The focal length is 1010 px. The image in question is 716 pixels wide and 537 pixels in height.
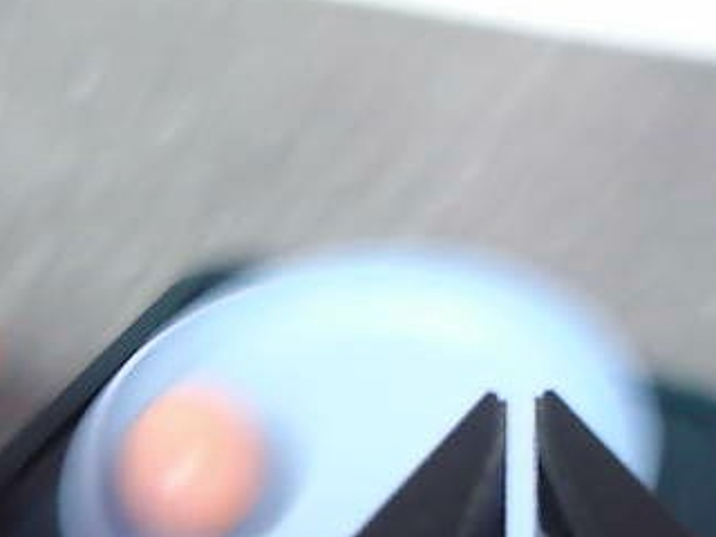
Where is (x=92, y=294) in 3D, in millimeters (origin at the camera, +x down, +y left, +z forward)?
(10, 116, 480)

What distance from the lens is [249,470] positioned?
0.35 meters

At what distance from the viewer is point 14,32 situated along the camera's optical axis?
689 mm

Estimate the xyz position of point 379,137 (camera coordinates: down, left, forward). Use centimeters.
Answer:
(-7.5, -1.2, 58.2)

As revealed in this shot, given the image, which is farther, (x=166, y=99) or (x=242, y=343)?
(x=166, y=99)

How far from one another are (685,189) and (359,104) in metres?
0.20

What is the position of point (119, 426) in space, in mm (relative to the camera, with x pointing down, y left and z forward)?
(54, 81, 378)

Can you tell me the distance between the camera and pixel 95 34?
689 millimetres

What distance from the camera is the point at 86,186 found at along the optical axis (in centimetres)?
54.9

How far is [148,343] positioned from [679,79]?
0.40 metres

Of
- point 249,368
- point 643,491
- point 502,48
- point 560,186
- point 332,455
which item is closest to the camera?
point 643,491

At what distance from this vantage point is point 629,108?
0.61 meters

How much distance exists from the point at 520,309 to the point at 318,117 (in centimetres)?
22.8

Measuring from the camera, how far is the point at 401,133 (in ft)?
1.92

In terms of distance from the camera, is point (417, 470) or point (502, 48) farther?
point (502, 48)

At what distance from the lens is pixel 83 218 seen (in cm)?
52.7

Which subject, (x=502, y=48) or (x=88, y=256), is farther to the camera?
(x=502, y=48)

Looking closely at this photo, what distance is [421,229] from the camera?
20.14 inches

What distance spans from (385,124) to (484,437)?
0.50 metres

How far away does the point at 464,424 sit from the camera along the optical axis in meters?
0.12

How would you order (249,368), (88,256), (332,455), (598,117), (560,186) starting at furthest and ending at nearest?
1. (598,117)
2. (560,186)
3. (88,256)
4. (249,368)
5. (332,455)

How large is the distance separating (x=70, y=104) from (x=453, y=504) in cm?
56.3

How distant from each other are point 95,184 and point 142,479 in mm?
238
